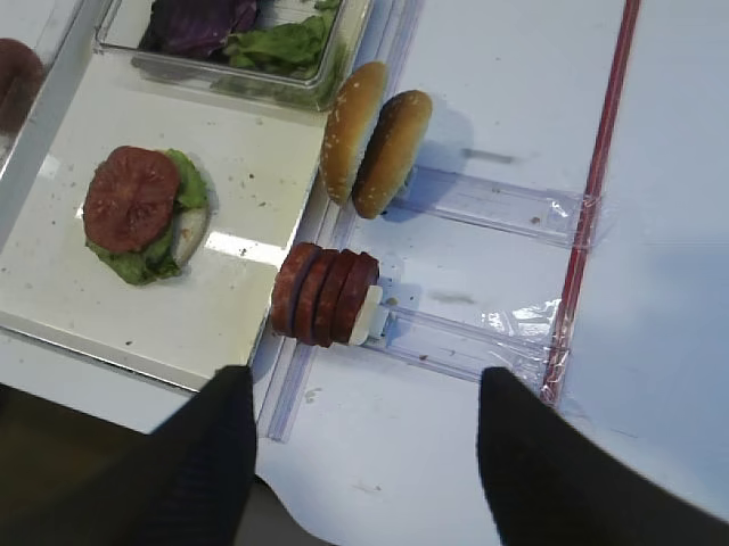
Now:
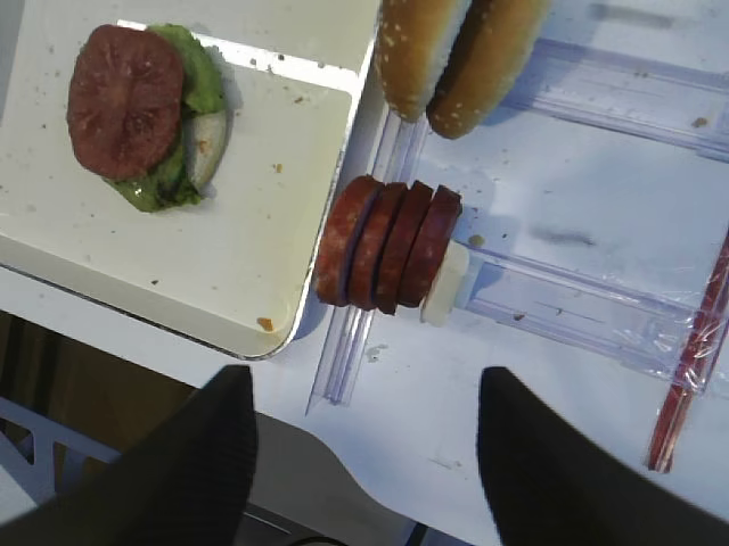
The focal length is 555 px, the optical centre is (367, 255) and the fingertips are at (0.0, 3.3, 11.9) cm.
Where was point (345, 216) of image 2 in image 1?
[295, 259]
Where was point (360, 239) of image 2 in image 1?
[305, 279]
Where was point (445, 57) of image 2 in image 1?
[362, 153]
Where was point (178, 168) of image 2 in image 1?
[164, 248]
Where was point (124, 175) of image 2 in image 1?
[122, 249]
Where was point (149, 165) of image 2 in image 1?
[143, 243]
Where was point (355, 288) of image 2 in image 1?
[300, 318]
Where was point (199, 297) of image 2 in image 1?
[167, 355]
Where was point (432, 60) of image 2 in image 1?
[354, 154]
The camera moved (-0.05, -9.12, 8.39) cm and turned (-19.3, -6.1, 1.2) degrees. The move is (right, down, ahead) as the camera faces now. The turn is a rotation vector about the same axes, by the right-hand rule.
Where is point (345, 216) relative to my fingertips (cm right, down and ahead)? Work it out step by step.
In image 1: (295, 259)
Lens distortion: small
Without the rotation = (295, 259) rotated by (19.3, 6.1, -1.2) degrees = (351, 67)
Shift in y = 67 − 216 = -149 px
Pixels from centre = 67 − 255 = -188 px
Depth = (focal length × move down − pixels from centre × move ahead) ÷ shift = (555 × (-9.12) − (-188) × 8.39) ÷ (-149) = (-5061.6 − (-1577.32)) ÷ (-149) = -3484.28 ÷ (-149) = 23.4 cm
Right of the camera = (x − centre x) × depth ÷ focal length = (345 − 367) × 23.4 ÷ 555 = -0.9 cm
Down from the camera = (y − centre y) × depth ÷ focal length = (216 − 255) × 23.4 ÷ 555 = -1.6 cm
Offset = (right, down, depth) − fingertips = (-0.9, -1.6, 23.4) − (0.0, 3.3, 11.9) = (-0.9, -4.9, 11.5) cm
Between the fingers? no
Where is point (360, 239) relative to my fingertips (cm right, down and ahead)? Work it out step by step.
In image 1: (305, 279)
Lens distortion: small
Without the rotation = (305, 279) rotated by (19.3, 6.1, -1.2) degrees = (362, 88)
Shift in y = 88 − 239 = -151 px
Pixels from centre = 88 − 255 = -167 px
Depth = (focal length × move down − pixels from centre × move ahead) ÷ shift = (555 × (-9.12) − (-167) × 8.39) ÷ (-151) = (-5061.6 − (-1401.13)) ÷ (-151) = -3660.47 ÷ (-151) = 24.2 cm
Right of the camera = (x − centre x) × depth ÷ focal length = (360 − 367) × 24.2 ÷ 555 = -0.3 cm
Down from the camera = (y − centre y) × depth ÷ focal length = (239 − 255) × 24.2 ÷ 555 = -0.7 cm
Offset = (right, down, depth) − fingertips = (-0.3, -0.7, 24.2) − (0.0, 3.3, 11.9) = (-0.3, -4.0, 12.3) cm
Between the fingers? no
